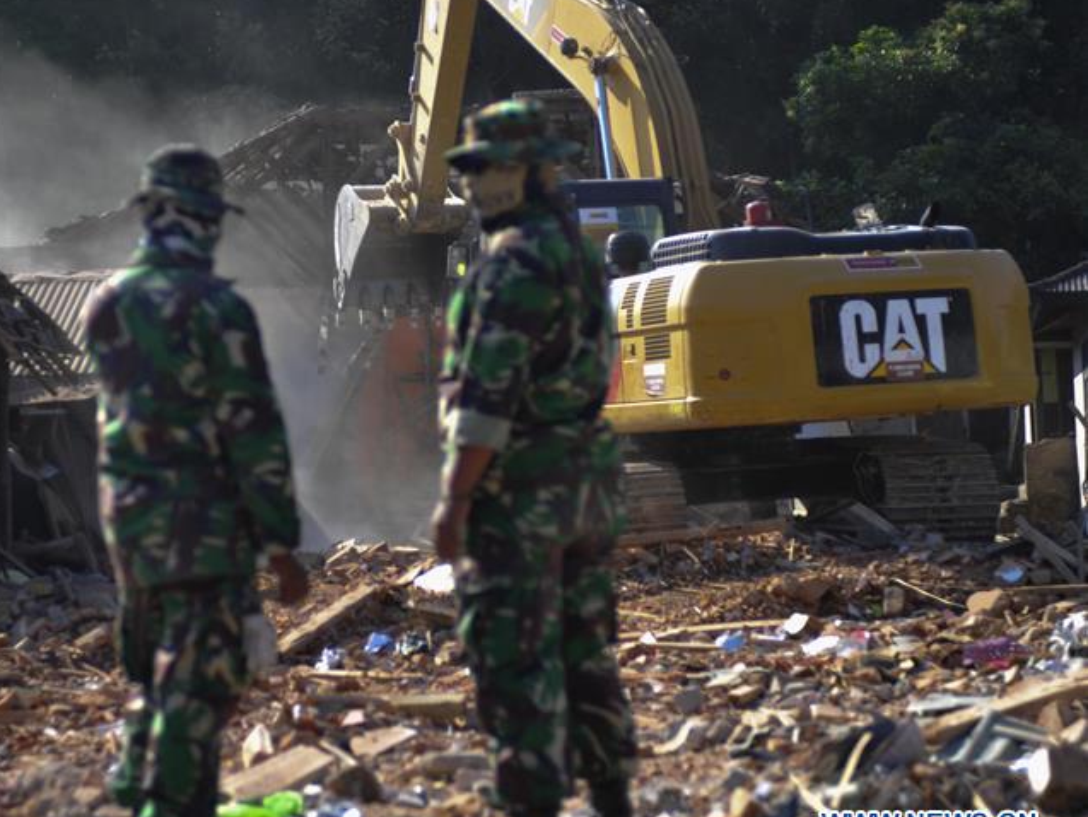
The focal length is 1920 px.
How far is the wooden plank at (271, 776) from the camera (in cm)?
646.1
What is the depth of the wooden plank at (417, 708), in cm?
789.8
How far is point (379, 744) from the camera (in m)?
7.37
